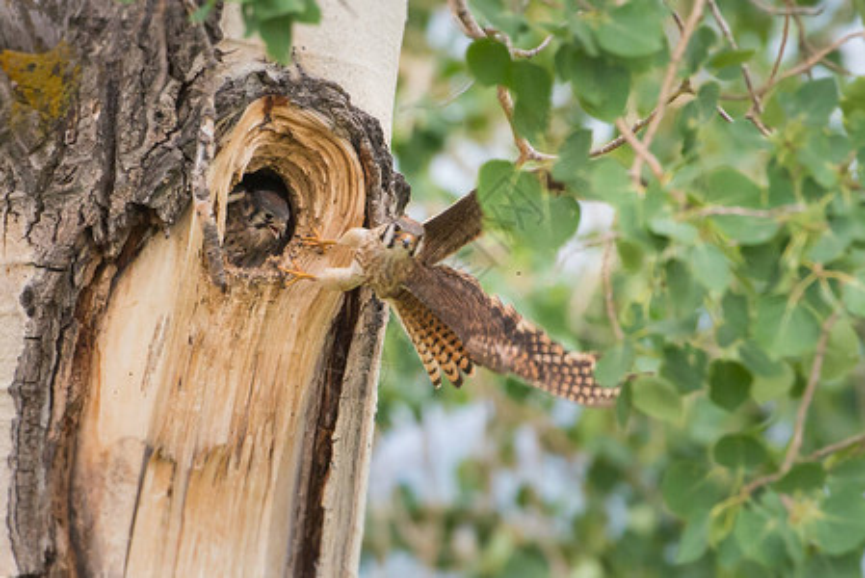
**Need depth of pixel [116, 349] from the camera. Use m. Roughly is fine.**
1.2 metres

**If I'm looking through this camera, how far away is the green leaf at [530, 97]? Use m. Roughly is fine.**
1.1 metres

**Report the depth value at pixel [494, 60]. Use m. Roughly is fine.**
1.1 metres

